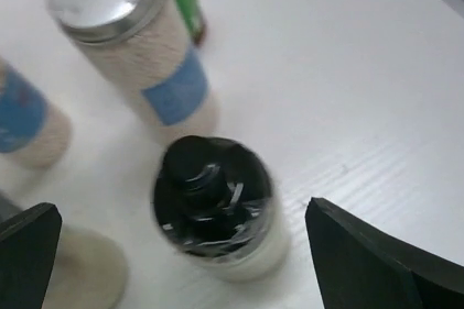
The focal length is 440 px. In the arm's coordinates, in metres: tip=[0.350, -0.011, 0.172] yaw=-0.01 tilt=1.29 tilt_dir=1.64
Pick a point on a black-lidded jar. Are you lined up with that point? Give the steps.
Black-lidded jar: pixel (214, 203)
Where the gripper would land if it went straight down: (211, 239)
Offset right in the picture ≈ 0.004 m
Offset up in the picture ≈ 0.013 m
Picture right, in the arm's axes = (cos(yaw), sin(yaw)) = (cos(-0.01), sin(-0.01)) = (1.000, -0.010)
Picture up, in the arm's axes = (-sin(yaw), cos(yaw)) = (0.010, 1.000)
Move = offset right · picture right + offset up · picture up = 0.004 · (1.000, -0.010) + 0.013 · (0.010, 1.000) = (0.004, 0.013) m
Target = tip + move = (0.350, -0.011) + (0.004, 0.013) = (0.354, 0.002) m
Distance to move = √(0.004² + 0.013²) = 0.014 m
Lined up (within 0.02 m)? 0.014 < 0.02, so yes
